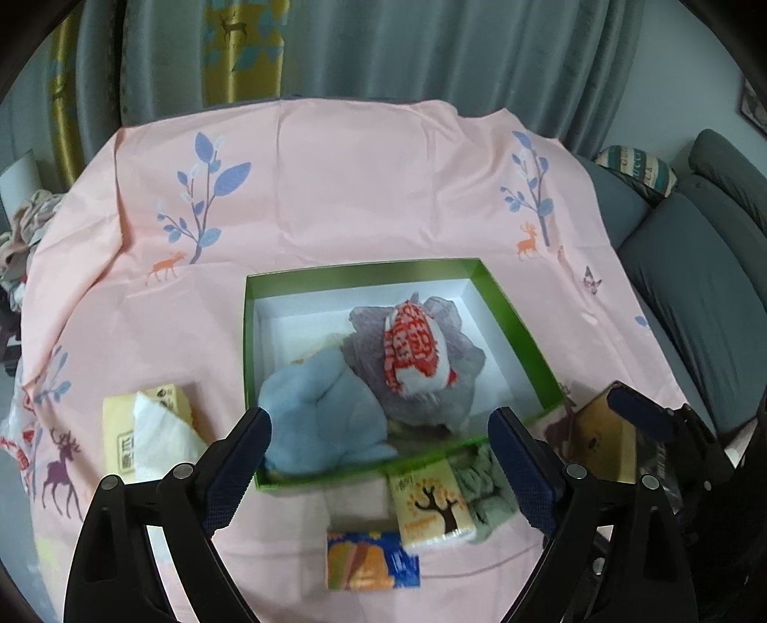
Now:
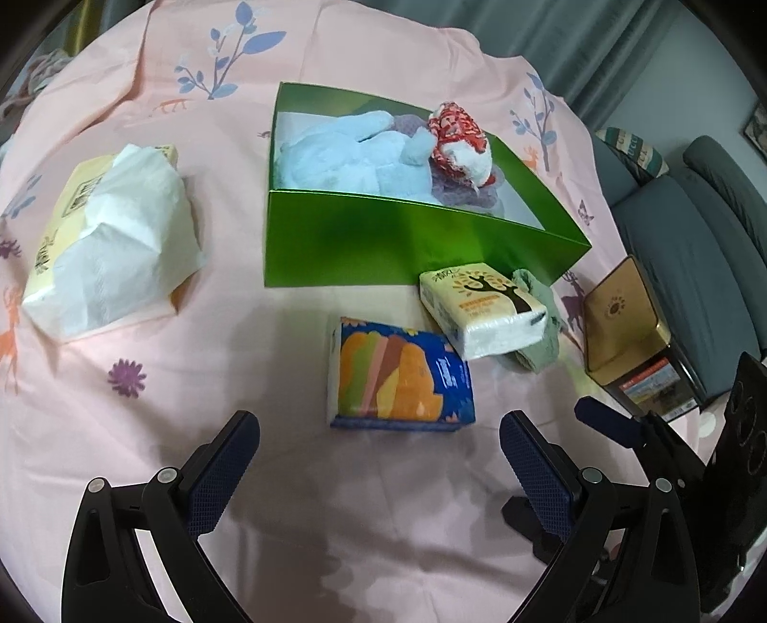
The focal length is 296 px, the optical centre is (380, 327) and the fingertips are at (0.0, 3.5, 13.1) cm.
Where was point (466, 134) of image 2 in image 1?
[416, 360]
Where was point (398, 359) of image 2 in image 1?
[363, 559]
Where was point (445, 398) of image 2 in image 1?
[396, 578]
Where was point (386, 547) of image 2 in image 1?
out of view
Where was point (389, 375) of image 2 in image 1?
[357, 570]
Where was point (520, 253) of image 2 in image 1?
[480, 442]
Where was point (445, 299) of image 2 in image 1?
[399, 514]
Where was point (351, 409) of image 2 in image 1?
[335, 587]
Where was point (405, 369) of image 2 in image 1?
[368, 564]
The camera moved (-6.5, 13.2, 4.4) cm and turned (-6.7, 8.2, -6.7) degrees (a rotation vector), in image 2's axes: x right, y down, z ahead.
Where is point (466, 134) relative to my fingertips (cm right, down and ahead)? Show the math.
In image 1: (416, 360)
Lens distortion: too large to triangulate
Estimated depth ≈ 16.6 cm
Right of the camera ≈ 5.9 cm
Down from the camera ≈ -13.3 cm
From the fingertips = (right, down, depth) − fingertips = (5.9, -13.3, 16.6) − (0.0, 3.5, 13.1) = (5.9, -16.8, 3.5) cm
Between the fingers? no
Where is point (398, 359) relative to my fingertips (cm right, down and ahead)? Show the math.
In image 1: (363, 559)
Lens distortion: too large to triangulate
Estimated depth ≈ 13.9 cm
Right of the camera = (x − centre x) × depth / focal length = (398 − 380) × 13.9 / 296 = 0.8 cm
Down from the camera = (y − centre y) × depth / focal length = (359 − 327) × 13.9 / 296 = 1.5 cm
From the fingertips = (right, down, depth) − fingertips = (0.8, 1.5, 13.9) − (0.0, 3.5, 13.1) = (0.8, -2.0, 0.8) cm
Between the fingers? maybe
